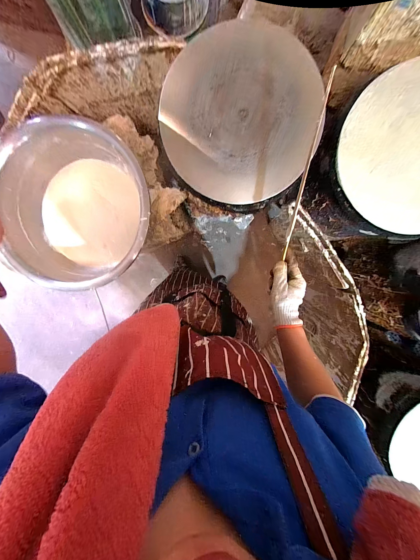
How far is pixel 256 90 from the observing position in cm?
46.6

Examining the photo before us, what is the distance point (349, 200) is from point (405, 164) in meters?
0.150

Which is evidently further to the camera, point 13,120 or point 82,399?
point 13,120

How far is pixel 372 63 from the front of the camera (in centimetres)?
61.3

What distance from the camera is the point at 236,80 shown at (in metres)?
0.464

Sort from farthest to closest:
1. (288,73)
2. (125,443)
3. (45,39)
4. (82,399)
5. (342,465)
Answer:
(45,39), (288,73), (342,465), (82,399), (125,443)

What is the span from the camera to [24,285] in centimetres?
140.9

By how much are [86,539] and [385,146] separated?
0.760m

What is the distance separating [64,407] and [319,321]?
1016mm

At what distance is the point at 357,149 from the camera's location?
0.489 meters

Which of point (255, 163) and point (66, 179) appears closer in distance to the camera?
point (255, 163)

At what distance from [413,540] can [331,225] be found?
72.7 cm

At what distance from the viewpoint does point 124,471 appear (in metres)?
0.135

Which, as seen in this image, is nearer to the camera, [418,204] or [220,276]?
[418,204]

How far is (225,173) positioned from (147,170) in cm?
38.5

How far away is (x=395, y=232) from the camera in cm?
52.4

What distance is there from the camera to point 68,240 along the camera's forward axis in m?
0.777

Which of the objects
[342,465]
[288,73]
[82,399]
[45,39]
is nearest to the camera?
[82,399]

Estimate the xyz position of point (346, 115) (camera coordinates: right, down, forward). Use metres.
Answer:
(0.325, -0.392, 0.487)

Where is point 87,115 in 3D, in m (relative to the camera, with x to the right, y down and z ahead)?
(-0.523, -0.701, 0.873)

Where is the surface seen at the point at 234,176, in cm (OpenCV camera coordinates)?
(6.1, -25.4, 50.5)

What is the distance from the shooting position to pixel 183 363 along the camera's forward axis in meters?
0.259

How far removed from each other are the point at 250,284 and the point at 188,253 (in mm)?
465
